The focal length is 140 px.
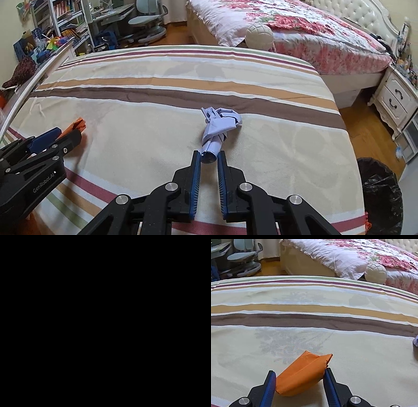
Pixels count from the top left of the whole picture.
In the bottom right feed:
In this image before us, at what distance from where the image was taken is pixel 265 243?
218.9 cm

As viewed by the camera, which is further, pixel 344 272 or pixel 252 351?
pixel 344 272

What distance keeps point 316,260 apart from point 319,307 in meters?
0.637

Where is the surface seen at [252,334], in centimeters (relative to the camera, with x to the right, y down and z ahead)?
(-8.3, 1.5, 17.7)

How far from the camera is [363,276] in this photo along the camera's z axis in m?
0.537

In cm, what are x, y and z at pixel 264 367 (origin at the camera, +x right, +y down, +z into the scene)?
(-5.4, 4.8, 14.1)

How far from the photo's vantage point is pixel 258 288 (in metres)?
0.282

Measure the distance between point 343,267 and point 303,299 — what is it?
0.397 meters

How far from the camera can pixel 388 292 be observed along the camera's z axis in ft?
1.040

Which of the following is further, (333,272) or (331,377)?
(333,272)

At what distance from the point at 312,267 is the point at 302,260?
0.262 m

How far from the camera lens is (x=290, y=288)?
0.926 ft

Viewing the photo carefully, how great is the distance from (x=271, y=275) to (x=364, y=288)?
1899mm

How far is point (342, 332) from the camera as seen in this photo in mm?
192

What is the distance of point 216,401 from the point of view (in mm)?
101

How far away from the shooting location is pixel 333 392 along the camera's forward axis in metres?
0.085

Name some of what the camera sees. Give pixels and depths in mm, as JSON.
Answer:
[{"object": "striped bedspread", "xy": [297, 313], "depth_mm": 217}, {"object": "desk", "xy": [212, 251], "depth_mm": 1279}, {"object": "floral cover", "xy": [366, 251], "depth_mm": 677}, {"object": "orange folded paper", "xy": [297, 380], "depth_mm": 107}]

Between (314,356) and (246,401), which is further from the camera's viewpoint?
(314,356)
